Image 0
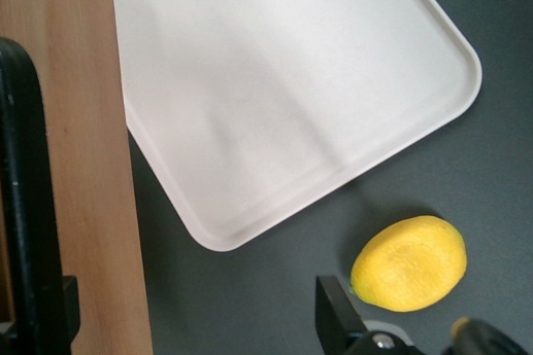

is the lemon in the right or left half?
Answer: right
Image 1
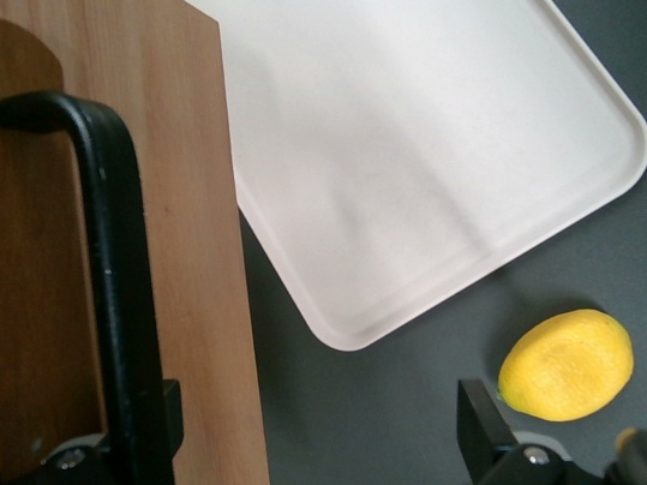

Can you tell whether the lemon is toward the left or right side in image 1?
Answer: right
